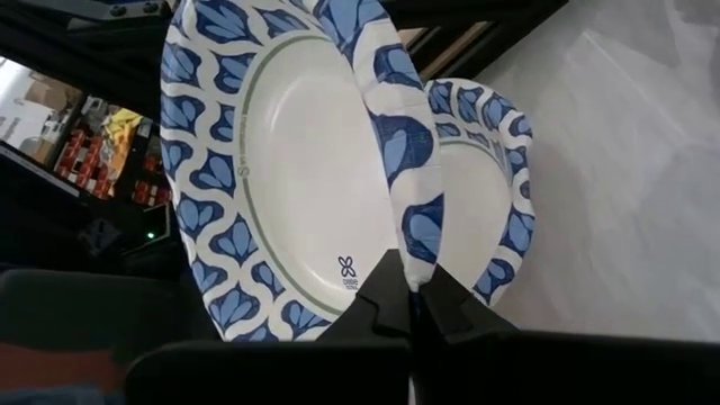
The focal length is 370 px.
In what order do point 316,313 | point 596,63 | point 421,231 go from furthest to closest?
point 596,63 → point 316,313 → point 421,231

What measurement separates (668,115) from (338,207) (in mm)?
182

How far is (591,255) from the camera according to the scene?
0.645 feet

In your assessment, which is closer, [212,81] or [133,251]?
[212,81]

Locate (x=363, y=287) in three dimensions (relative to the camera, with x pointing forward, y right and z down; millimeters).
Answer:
(80, 0, 18)

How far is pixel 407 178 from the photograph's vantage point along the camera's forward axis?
0.275 ft

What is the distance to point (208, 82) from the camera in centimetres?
17.3

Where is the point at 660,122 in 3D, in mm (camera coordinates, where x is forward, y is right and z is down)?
(193, 159, -45)

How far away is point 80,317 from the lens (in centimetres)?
118.4

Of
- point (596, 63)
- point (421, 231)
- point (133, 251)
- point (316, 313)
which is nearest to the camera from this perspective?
point (421, 231)

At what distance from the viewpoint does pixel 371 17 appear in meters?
0.088

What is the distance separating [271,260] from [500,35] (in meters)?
0.228

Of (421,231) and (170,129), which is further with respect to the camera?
(170,129)

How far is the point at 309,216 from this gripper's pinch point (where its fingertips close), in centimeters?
7.8

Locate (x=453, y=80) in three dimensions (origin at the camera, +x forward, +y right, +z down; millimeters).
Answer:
(242, 61, -84)

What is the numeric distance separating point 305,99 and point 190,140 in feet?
0.194

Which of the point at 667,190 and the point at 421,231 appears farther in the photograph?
the point at 667,190

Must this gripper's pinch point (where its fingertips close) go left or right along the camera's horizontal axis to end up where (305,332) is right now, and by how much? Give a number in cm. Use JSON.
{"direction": "left", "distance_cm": 3.6}

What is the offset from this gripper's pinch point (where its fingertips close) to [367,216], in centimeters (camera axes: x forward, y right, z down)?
(4.5, -0.9, -1.4)

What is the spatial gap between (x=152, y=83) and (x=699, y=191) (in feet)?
1.065

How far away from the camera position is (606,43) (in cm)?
23.0

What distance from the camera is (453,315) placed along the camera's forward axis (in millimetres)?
67

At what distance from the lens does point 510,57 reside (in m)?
0.282

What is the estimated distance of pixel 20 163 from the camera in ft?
1.348

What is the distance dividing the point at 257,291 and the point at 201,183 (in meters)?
0.059

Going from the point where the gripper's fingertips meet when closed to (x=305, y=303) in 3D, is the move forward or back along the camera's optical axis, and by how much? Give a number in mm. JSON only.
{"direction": "forward", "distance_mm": 62}
